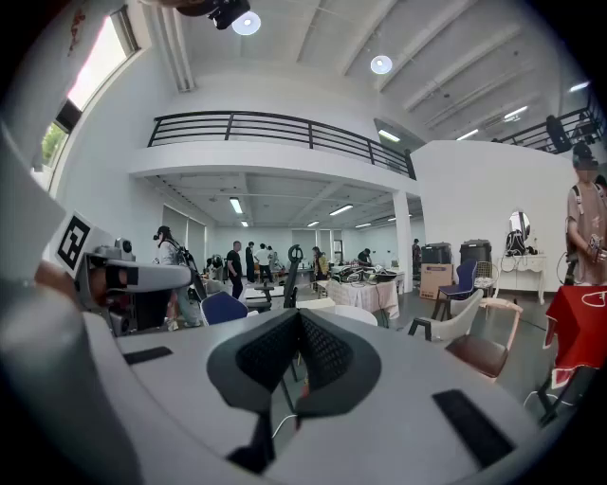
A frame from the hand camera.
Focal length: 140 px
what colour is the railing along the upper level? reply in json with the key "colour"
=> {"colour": "black"}
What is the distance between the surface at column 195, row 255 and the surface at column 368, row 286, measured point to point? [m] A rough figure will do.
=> Roughly 5.7 metres
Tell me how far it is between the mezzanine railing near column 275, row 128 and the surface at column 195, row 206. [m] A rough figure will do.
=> Roughly 3.6 metres
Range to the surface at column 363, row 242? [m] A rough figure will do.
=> Roughly 5.7 metres
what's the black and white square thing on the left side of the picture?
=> it's a printed square marker, like the tags cameras use for tracking.
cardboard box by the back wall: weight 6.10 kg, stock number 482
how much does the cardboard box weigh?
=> 6.10 kg
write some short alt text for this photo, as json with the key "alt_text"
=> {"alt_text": "fisheye view past a dark two-part gripper into a big white-walled room with people, tables, chairs and an upper level"}
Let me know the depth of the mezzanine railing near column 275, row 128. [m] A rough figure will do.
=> Roughly 2.2 metres
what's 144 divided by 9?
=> it's 16
